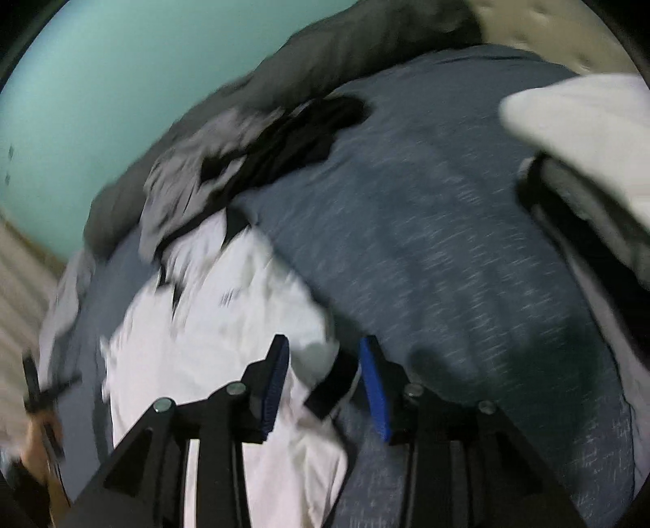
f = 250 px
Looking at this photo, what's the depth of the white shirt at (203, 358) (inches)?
9.5 in or so.
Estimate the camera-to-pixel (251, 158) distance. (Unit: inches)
The camera is 15.9 in from pixel (251, 158).
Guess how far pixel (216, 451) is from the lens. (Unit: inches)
Estimated at 1.8 in.
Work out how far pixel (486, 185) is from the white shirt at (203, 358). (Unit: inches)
Just about 13.7 in.
